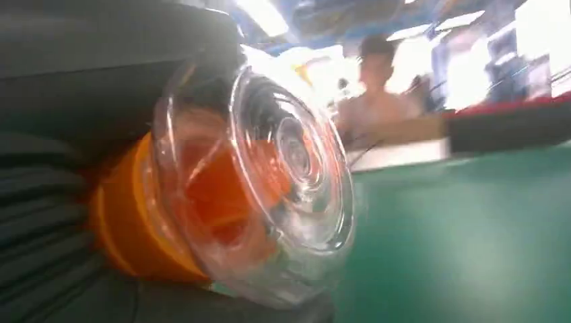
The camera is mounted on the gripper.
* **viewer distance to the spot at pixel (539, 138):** 67 centimeters
